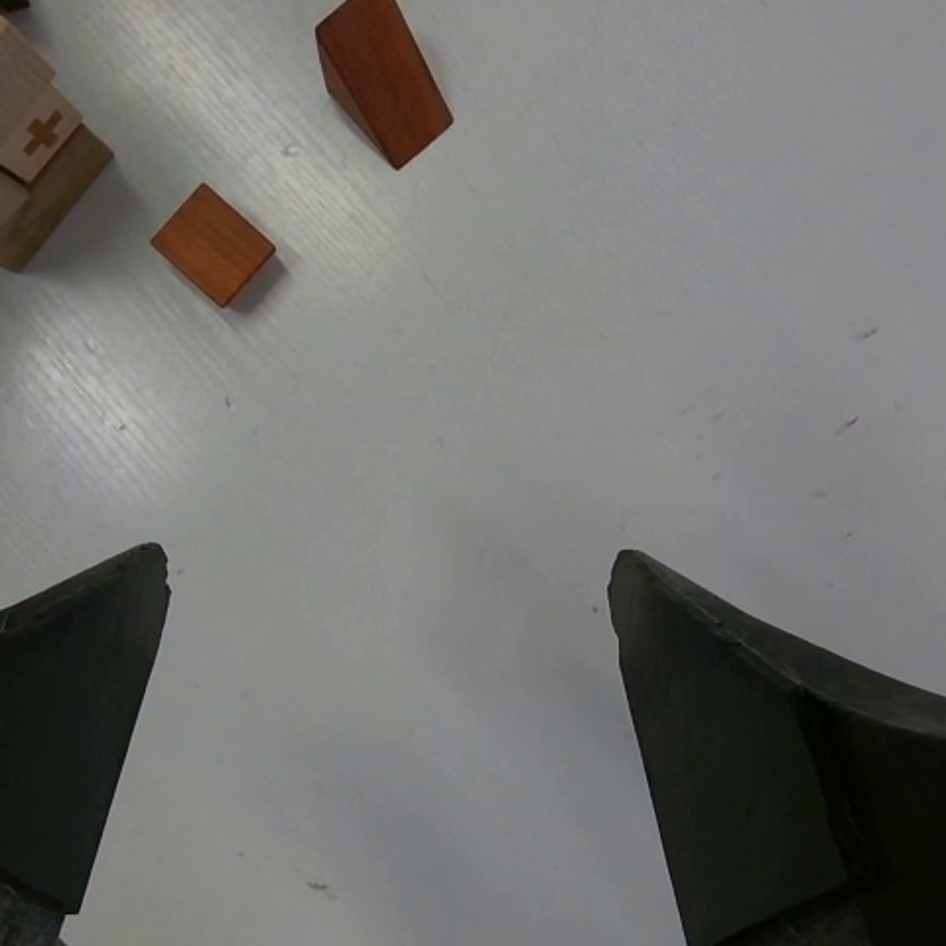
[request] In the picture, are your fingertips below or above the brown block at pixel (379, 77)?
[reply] below
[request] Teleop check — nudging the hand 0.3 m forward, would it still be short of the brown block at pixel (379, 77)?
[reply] nope
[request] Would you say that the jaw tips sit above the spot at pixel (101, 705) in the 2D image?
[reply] yep
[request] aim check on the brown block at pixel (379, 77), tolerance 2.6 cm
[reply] yep
